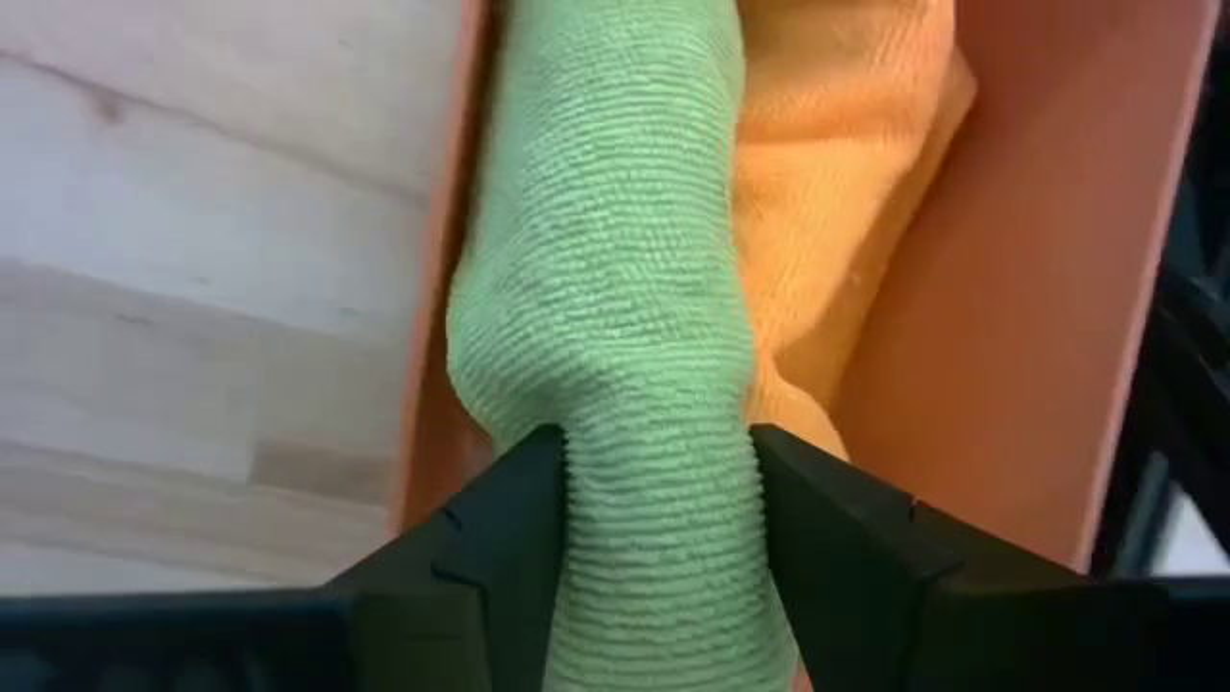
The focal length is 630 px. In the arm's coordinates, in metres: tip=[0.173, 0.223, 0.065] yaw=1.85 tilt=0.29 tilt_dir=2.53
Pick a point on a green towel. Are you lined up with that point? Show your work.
Green towel: at (600, 333)
Where the gripper would land: (673, 454)
Offset right in the picture: about -0.014 m
Offset up in the picture: about 0.023 m
Picture right, in the arm's axes = (cos(yaw), sin(yaw)) = (cos(1.85), sin(1.85)) = (-0.276, 0.961)
Picture up, in the arm's axes = (-sin(yaw), cos(yaw)) = (-0.961, -0.276)
Move = offset right * picture right + offset up * picture up = -0.014 * (-0.276, 0.961) + 0.023 * (-0.961, -0.276) = (-0.018, -0.020) m
New position = tip + move = (0.173, 0.223) + (-0.018, -0.020) = (0.155, 0.203) m
Length of the move = sqrt((-0.018)^2 + (-0.020)^2) = 0.027 m
Lined up (within 0.02 m)? 0.027 >= 0.02, so no
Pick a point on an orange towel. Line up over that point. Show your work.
Orange towel: at (860, 83)
Where the gripper would land: (673, 454)
Offset right in the picture: about 0.059 m
Offset up in the picture: about 0.074 m
Picture right, in the arm's axes = (cos(yaw), sin(yaw)) = (cos(1.85), sin(1.85)) = (-0.276, 0.961)
Picture up, in the arm's axes = (-sin(yaw), cos(yaw)) = (-0.961, -0.276)
Move = offset right * picture right + offset up * picture up = 0.059 * (-0.276, 0.961) + 0.074 * (-0.961, -0.276) = (-0.087, 0.036) m
New position = tip + move = (0.173, 0.223) + (-0.087, 0.036) = (0.086, 0.259) m
Length of the move = sqrt((-0.087)^2 + 0.036^2) = 0.094 m
Lined up before moving (within 0.02 m)? 0.094 >= 0.02, so no
